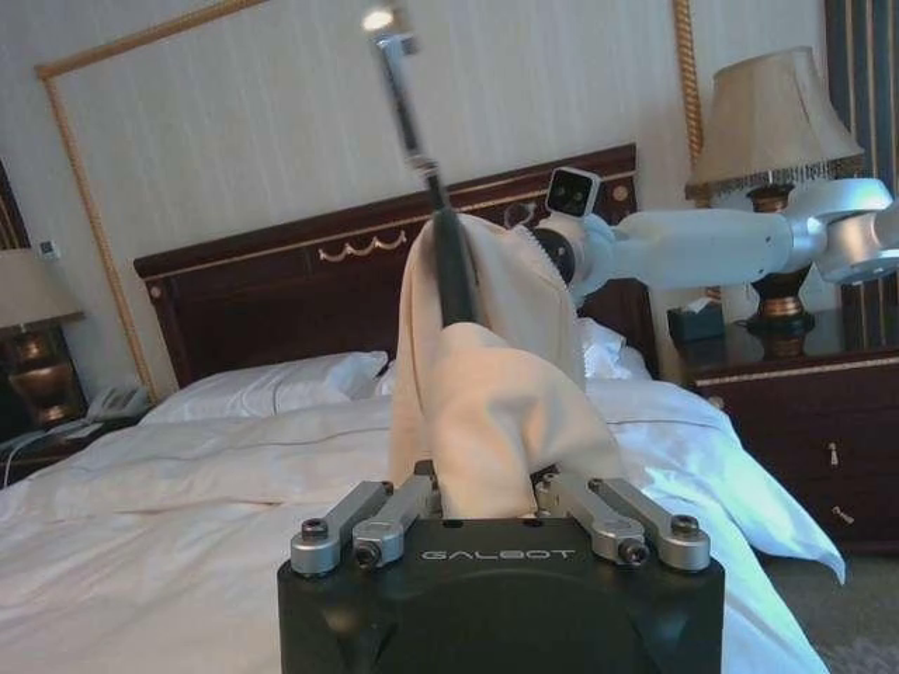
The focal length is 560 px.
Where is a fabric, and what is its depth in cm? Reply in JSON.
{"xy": [339, 378], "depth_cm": 183.7}
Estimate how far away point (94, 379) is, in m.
2.502
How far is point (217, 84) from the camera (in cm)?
204.0
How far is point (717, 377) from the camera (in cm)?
138.3
